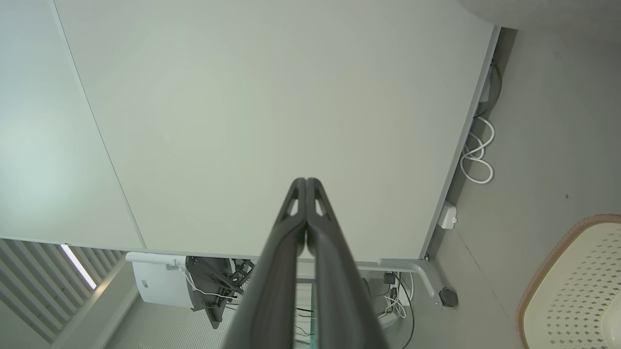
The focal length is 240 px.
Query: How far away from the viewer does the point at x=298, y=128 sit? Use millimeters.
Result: Around 730 mm.
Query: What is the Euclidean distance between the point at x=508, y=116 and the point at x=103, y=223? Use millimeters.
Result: Around 1489 mm.
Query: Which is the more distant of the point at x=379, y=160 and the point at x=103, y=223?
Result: The point at x=103, y=223.
